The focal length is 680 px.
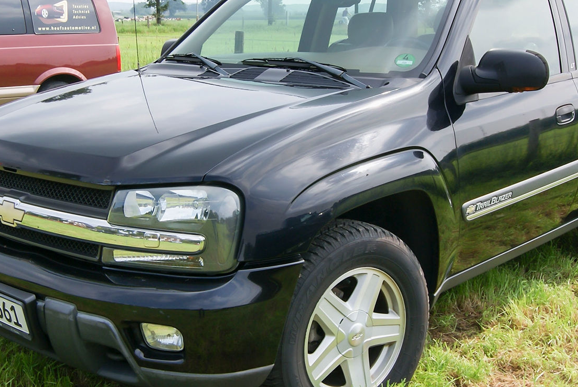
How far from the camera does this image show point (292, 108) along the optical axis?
2360 mm

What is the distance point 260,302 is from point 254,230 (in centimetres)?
21

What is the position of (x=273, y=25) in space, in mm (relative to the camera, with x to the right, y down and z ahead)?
(-81, -851, 3420)

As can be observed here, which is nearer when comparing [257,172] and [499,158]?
[257,172]

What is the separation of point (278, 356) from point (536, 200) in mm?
1598

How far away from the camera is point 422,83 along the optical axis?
2590mm

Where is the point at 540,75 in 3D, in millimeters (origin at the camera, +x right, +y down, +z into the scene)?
(947, -445, 2527)

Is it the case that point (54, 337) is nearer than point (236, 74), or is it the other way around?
point (54, 337)

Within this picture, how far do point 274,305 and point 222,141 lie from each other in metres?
0.52

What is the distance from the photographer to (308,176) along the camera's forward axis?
2061 millimetres

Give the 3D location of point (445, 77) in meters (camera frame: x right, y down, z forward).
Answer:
(0.62, -0.46, 2.66)

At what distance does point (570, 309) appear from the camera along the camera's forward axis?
131 inches

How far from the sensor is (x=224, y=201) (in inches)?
76.2

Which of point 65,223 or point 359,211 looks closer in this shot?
point 65,223

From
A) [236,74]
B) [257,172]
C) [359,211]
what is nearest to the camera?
[257,172]

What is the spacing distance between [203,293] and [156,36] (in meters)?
25.0

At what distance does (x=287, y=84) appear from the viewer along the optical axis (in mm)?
2749

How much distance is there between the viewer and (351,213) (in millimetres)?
2434

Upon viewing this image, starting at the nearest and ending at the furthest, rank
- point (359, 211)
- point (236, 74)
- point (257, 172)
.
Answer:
point (257, 172) → point (359, 211) → point (236, 74)

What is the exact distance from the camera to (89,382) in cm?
269

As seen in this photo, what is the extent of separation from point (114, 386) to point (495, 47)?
6.98 ft

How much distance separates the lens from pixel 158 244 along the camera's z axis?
6.40 ft

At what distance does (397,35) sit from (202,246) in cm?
142
